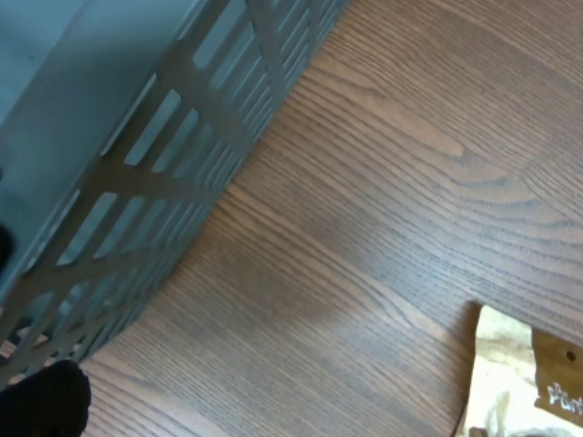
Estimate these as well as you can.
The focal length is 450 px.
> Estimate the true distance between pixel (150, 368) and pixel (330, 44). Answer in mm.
Estimated: 285 mm.
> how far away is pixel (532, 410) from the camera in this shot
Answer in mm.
The camera is 296 mm from pixel (532, 410).
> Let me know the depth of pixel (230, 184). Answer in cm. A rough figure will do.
Pixel (230, 184) sits about 35 cm away.
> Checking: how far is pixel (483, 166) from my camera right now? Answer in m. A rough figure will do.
The depth is 0.33 m.
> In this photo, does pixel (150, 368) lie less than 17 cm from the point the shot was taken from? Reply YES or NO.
NO.
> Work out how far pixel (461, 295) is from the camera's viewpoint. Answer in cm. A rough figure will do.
Pixel (461, 295) sits about 33 cm away.
